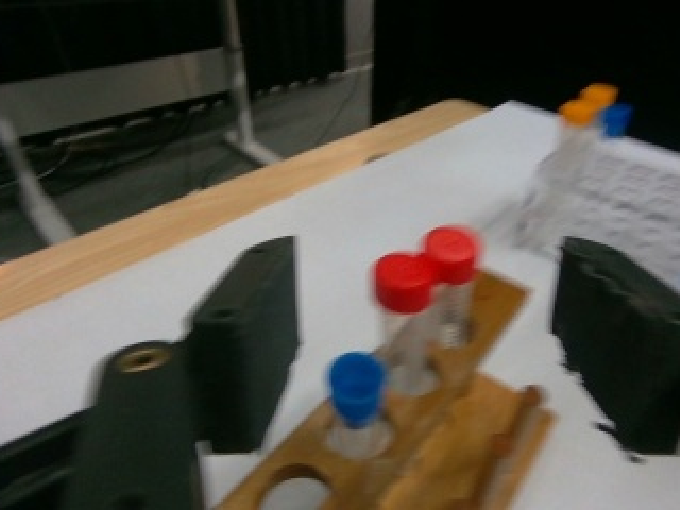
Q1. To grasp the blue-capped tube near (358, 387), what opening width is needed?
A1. 1.4 cm.

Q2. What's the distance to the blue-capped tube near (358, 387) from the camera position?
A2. 12.4 cm.

